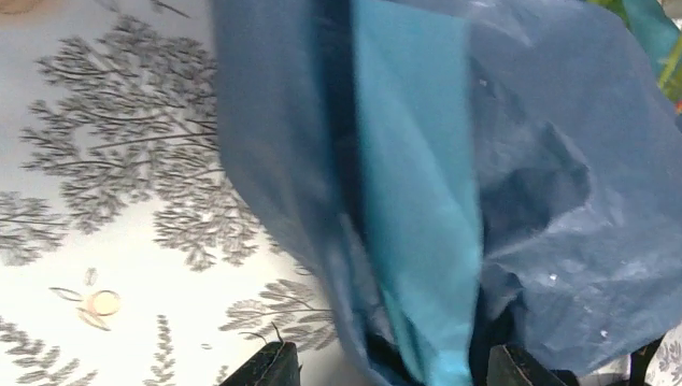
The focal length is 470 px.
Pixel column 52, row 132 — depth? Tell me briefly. Depth: 12.6 cm.
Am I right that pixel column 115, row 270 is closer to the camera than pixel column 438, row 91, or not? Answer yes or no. no
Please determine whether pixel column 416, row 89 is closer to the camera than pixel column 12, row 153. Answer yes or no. yes
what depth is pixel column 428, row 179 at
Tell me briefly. The depth is 9.4 cm.
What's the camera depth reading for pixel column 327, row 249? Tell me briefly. Close to 10.7 cm.
